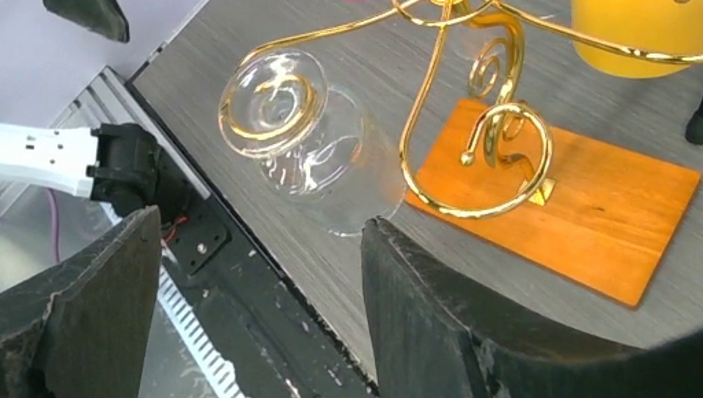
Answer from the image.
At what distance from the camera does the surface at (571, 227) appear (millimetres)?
524 millimetres.

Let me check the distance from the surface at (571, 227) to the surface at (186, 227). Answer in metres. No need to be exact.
0.42 metres.

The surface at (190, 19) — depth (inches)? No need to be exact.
36 inches.

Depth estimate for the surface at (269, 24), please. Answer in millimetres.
779 millimetres.

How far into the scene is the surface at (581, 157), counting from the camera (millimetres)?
541 millimetres.

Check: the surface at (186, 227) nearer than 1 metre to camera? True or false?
True.

